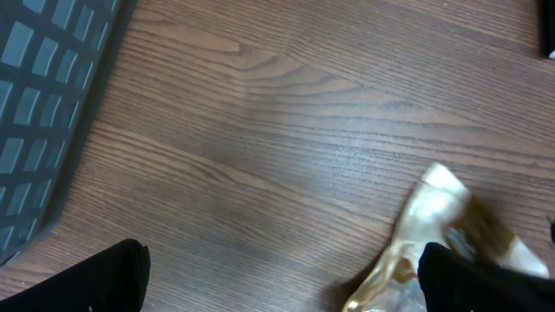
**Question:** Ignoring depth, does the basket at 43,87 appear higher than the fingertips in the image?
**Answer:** yes

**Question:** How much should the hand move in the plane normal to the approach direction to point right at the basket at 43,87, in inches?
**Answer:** 6.6 left; 1.2 up

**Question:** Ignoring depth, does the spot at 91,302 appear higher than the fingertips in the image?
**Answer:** no

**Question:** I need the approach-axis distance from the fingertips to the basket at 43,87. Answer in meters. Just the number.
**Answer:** 0.129

